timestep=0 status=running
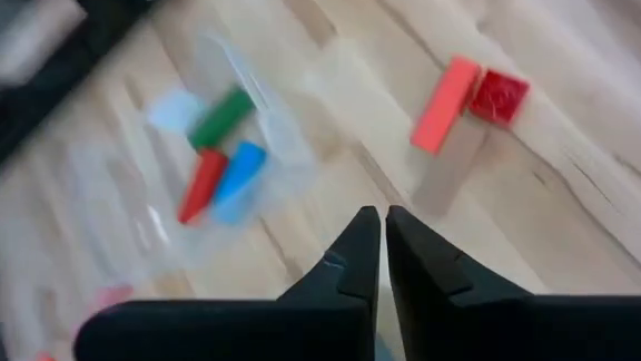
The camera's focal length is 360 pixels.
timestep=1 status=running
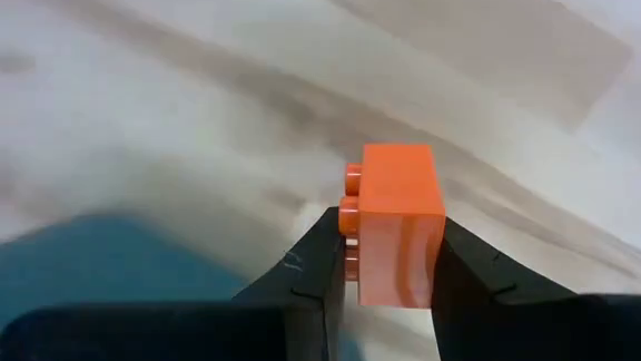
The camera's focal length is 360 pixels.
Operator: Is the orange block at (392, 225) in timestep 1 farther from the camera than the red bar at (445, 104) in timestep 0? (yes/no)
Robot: no
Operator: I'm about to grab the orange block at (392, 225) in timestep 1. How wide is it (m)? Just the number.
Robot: 0.024
